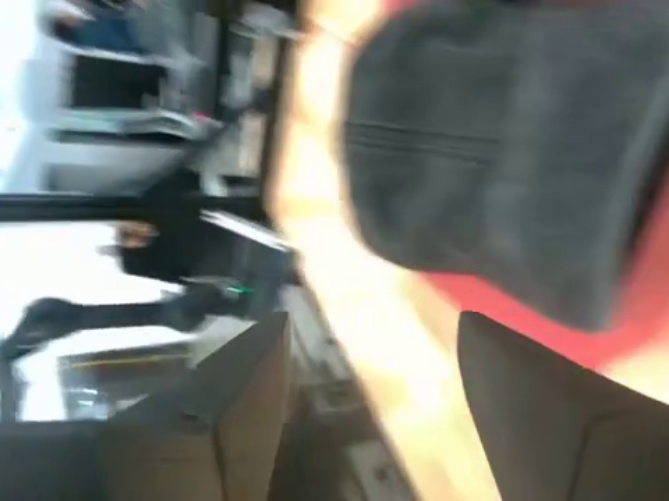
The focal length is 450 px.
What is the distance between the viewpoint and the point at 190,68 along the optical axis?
1.055 meters

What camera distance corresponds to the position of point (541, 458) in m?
0.072

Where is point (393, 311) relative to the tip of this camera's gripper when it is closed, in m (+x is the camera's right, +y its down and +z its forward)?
(0.050, 0.043, 0.357)

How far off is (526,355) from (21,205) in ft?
2.550

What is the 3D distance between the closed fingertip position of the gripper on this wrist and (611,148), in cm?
11.4

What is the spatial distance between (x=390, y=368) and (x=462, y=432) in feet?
0.369

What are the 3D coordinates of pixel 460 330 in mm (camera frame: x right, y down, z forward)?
(29, 19, 105)

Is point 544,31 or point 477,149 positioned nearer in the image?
point 544,31

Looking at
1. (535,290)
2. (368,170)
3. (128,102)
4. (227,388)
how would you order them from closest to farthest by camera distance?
(227,388), (535,290), (368,170), (128,102)

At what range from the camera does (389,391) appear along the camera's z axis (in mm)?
479

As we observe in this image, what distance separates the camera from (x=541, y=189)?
0.635 feet

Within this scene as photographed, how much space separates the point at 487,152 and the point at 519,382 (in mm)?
159

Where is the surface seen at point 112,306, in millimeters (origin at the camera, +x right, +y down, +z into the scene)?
(-427, 109, 865)

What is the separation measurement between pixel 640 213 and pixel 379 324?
354 mm

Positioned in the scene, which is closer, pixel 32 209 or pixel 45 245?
pixel 32 209

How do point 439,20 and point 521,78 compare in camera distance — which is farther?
point 439,20

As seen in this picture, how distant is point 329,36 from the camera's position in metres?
0.567

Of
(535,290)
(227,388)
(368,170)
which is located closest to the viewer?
(227,388)

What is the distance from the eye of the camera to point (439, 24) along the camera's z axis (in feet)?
0.743

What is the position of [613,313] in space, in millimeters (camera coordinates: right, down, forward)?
(113, 26, 180)

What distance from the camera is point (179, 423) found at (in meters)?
0.055

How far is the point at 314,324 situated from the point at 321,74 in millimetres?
346

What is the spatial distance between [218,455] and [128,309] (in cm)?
90.6

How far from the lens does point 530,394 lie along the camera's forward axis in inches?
2.96

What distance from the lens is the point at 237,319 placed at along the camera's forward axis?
3.140 feet

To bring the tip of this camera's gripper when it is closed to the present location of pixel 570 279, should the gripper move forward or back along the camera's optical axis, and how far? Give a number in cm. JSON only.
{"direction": "forward", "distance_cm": 8.4}

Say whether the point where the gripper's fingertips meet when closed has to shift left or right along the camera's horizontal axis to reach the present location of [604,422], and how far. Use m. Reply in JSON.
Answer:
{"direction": "right", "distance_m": 0.025}
